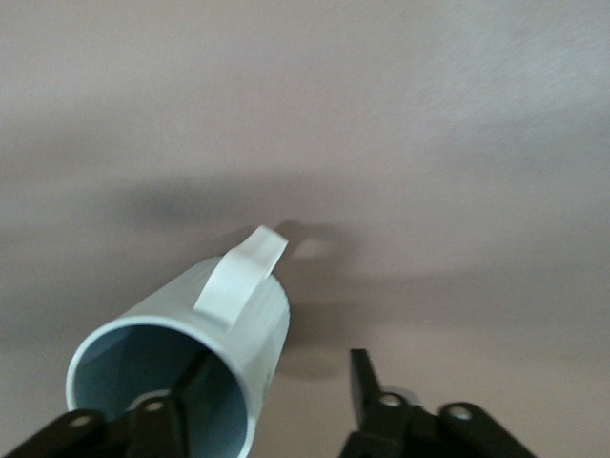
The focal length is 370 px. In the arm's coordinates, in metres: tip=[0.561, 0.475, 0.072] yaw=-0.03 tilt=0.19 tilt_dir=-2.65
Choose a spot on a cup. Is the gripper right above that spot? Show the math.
Cup: pixel (225, 307)
Spot straight below the gripper: (308, 298)
Gap right in the picture ≈ -0.021 m
Gap up in the picture ≈ 0.030 m, after correcting for the viewing angle (in raw pixels, the point is below the landing spot)
Picture right, in the arm's axes = (cos(yaw), sin(yaw)) = (cos(-0.03), sin(-0.03)) = (1.000, -0.030)
Picture up, in the arm's axes = (-sin(yaw), cos(yaw)) = (0.030, 1.000)
Move = gap right · picture right + gap up · picture up = -0.021 · (1.000, -0.030) + 0.030 · (0.030, 1.000) = (-0.020, 0.031) m
Goal = tip + move = (0.561, 0.475) + (-0.020, 0.031) = (0.541, 0.506) m
Length of the move = √((-0.020)² + 0.031²) = 0.037 m
Lined up (within 0.02 m)? 0.037 ≥ 0.02, so no
